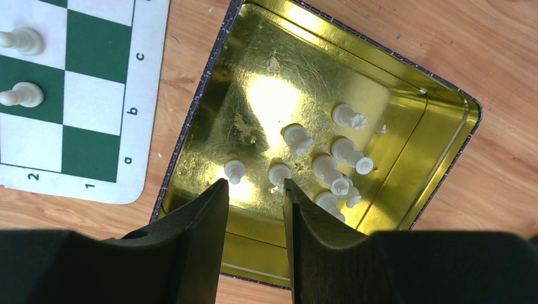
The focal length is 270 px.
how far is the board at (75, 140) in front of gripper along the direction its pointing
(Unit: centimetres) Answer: 4.6 cm in the pointing direction.
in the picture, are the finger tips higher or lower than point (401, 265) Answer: In the picture, the finger tips appear higher than point (401, 265).
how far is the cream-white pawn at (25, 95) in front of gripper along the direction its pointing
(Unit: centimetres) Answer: 5.5 cm in the pointing direction.
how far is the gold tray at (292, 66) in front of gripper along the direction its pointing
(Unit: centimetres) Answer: 8.9 cm in the pointing direction.
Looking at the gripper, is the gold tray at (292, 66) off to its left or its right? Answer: From what I can see, right.
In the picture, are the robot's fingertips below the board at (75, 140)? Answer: Yes.
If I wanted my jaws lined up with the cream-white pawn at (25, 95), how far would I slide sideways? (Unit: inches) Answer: It comes to 5.8 in to the left.
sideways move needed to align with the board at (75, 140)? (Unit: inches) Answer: About 5.1 in to the left.
